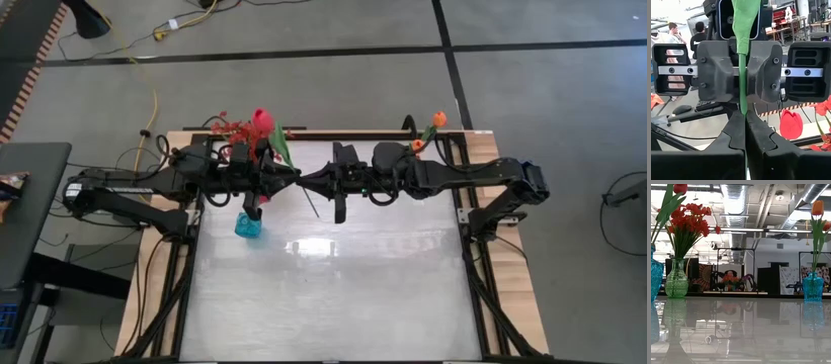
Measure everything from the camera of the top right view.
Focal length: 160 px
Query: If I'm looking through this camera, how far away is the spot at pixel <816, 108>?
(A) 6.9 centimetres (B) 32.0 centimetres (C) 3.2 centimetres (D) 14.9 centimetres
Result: B
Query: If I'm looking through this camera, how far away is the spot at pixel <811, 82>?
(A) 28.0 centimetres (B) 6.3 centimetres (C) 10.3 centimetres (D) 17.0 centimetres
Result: D
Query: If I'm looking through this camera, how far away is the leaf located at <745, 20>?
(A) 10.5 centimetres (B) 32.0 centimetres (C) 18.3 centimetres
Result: A
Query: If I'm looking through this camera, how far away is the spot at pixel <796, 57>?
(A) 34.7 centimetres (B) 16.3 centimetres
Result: B
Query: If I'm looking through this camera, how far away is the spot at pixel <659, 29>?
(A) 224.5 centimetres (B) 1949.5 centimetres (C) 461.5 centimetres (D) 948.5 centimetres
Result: C
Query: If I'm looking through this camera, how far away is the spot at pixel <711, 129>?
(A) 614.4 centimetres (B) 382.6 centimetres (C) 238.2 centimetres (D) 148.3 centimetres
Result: C
